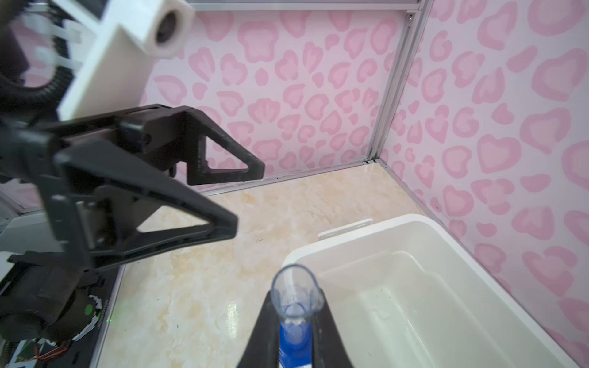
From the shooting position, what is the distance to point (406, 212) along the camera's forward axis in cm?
53.4

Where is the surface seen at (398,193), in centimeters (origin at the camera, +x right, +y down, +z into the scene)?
(29.8, 2.4, 58.4)

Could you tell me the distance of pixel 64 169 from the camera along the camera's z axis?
85mm

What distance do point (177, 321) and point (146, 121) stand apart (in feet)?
1.182

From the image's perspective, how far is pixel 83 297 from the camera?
1.093ft

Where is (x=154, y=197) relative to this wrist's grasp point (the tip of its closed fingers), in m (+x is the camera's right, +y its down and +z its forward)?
(-0.066, -0.044, 0.006)

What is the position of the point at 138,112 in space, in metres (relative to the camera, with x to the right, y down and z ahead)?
(-0.108, -0.048, 0.144)

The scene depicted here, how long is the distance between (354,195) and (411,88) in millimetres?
314

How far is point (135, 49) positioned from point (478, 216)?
24.12 inches

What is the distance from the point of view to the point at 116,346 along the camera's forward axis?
33.1 centimetres

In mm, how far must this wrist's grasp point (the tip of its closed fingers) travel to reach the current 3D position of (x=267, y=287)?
338

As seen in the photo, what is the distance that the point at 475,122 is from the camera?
428 mm

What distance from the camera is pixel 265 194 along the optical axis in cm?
57.1

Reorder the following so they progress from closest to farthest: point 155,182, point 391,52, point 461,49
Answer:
point 155,182 < point 461,49 < point 391,52

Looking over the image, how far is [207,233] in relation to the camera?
0.116 m

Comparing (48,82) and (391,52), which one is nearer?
(48,82)

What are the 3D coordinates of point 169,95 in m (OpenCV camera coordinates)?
(-0.282, -0.191, 0.472)

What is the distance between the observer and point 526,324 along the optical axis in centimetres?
21.0

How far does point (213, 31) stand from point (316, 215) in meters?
0.442

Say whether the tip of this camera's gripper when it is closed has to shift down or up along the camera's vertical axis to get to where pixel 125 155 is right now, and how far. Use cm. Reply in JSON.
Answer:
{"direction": "up", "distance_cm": 6.4}

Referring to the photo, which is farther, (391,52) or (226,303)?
(391,52)

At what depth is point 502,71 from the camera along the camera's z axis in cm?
37.4

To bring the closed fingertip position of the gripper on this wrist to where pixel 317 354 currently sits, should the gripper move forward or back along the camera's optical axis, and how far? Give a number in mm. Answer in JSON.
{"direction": "back", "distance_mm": 33}

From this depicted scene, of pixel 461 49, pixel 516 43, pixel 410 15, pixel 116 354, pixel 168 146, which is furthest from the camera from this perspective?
pixel 410 15

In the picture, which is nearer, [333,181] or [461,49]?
[461,49]

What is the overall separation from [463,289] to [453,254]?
0.139ft

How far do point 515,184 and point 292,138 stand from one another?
50.1 centimetres
